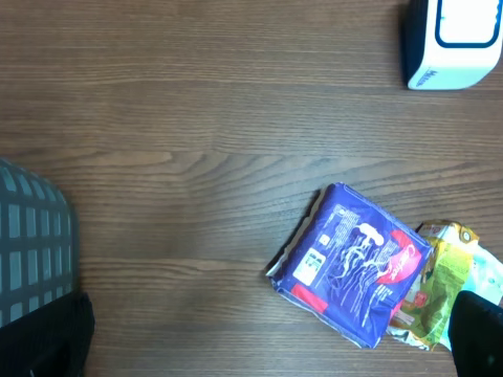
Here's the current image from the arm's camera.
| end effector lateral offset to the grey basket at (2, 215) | 182 millimetres to the left |
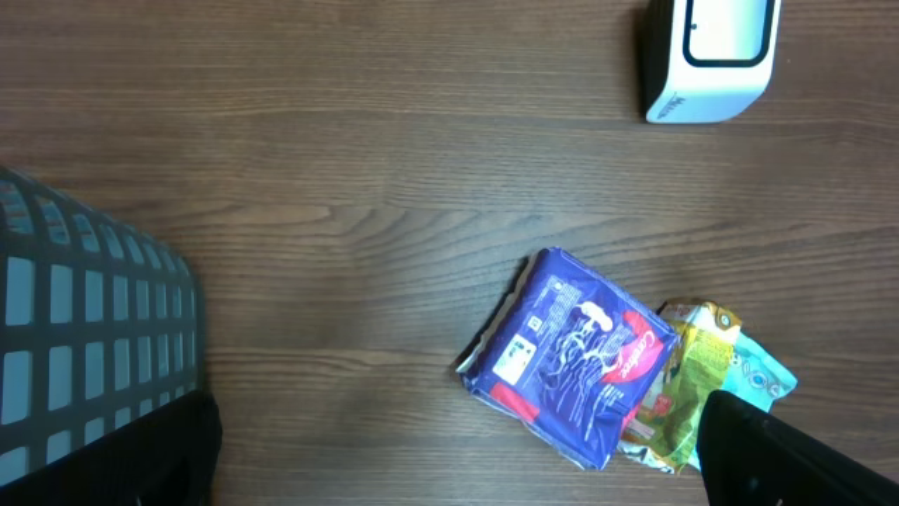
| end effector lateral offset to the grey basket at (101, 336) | 176 millimetres to the left |
